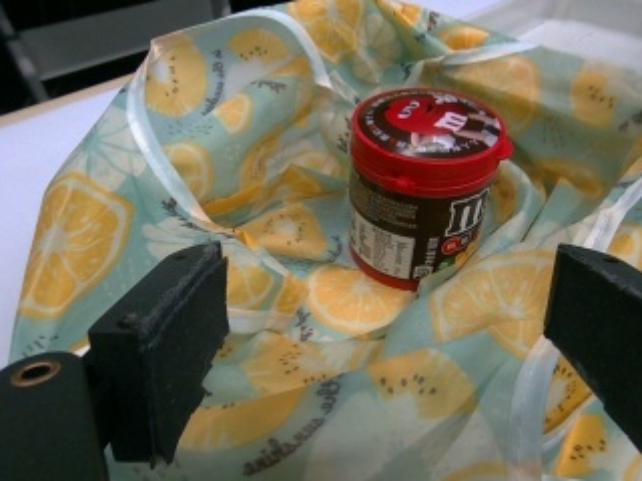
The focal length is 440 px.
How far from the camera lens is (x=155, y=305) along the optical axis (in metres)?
0.071

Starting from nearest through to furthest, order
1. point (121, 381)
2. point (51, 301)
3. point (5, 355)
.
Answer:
point (121, 381)
point (51, 301)
point (5, 355)

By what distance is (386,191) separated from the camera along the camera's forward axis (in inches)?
6.82

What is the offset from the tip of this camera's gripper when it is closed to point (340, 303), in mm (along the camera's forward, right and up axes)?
(86, -8, -21)

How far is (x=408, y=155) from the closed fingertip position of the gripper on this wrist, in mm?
66

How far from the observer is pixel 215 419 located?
0.108m

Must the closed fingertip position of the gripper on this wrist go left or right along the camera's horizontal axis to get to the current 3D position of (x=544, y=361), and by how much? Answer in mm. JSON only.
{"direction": "right", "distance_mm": 44}

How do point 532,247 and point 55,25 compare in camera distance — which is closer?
point 532,247

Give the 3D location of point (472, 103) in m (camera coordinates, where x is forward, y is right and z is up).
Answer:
(0.190, 0.068, 0.061)

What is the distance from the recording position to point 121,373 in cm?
6.6

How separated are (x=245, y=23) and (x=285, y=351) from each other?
152 millimetres

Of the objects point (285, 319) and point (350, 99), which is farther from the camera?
point (350, 99)

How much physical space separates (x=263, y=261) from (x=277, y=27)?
0.394 feet

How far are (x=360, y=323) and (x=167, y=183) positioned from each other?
0.098 meters

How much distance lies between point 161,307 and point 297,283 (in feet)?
0.402

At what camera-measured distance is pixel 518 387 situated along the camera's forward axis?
0.109 m

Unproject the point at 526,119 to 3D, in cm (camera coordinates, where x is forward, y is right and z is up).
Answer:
(22.0, 10.8, 6.3)

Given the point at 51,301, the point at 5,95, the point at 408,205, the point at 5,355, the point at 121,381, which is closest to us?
the point at 121,381

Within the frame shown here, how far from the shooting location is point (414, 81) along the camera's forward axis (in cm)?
25.1

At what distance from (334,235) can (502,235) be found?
8.2cm

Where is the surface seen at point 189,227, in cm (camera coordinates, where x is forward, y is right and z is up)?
(15.9, -4.6, 0.5)

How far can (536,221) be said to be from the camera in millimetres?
206

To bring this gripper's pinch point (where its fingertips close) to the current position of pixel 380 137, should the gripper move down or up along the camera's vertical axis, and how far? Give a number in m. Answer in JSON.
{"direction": "up", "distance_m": 0.048}

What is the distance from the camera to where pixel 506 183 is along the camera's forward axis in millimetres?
217

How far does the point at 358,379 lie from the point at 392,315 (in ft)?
0.291

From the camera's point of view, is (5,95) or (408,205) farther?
(5,95)

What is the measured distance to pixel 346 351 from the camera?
148mm
